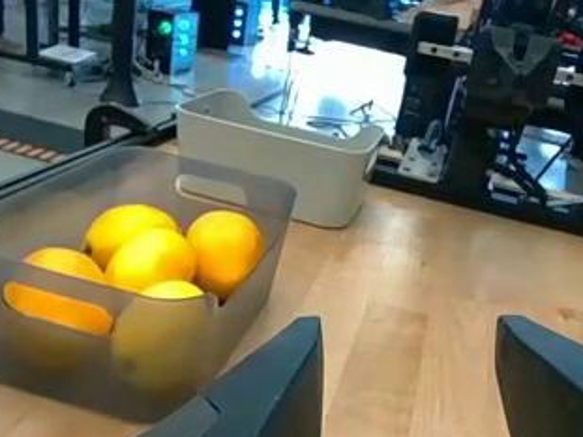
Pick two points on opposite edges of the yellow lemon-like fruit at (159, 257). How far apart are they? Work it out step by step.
Actual span ≈ 5.2 cm
Opposite edges: (106, 269), (192, 250)
Apparent span = √((192 − 106)² + (269 − 250)²) = 88 px
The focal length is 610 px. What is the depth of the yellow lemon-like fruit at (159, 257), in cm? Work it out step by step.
Distance = focal length × actual span ÷ apparent span = 610 × 5.2 ÷ 88 = 36.0 cm
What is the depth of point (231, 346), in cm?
36.6
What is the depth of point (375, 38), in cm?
128.0
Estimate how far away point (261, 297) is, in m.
0.412
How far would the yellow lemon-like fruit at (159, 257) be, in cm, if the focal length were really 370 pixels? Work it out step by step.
Distance = focal length × actual span ÷ apparent span = 370 × 5.2 ÷ 88 = 21.9 cm
